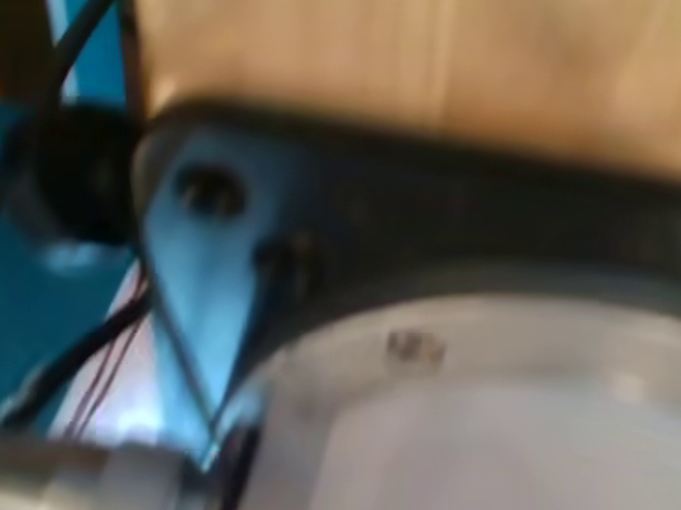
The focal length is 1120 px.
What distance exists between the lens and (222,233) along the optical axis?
0.181m

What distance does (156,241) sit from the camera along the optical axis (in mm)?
185

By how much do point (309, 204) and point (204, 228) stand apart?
0.020m

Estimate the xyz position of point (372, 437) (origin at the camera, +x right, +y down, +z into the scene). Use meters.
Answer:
(0.005, 0.027, 0.162)

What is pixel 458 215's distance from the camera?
0.546 feet

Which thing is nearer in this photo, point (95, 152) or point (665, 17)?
point (665, 17)

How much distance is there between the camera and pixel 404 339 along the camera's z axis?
6.60 inches

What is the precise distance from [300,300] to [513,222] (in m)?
0.034

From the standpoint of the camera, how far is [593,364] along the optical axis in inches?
6.32

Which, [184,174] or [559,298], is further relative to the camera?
[184,174]

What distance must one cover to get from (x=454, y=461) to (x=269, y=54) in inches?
2.47

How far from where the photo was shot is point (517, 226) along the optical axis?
0.165 m

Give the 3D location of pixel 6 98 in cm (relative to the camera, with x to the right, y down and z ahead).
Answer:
(-41.7, -19.4, 143.4)

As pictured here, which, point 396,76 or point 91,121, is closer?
point 396,76

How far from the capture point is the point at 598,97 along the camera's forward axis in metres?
0.154

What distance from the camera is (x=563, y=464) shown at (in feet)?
0.490

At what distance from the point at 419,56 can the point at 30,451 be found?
0.086 metres
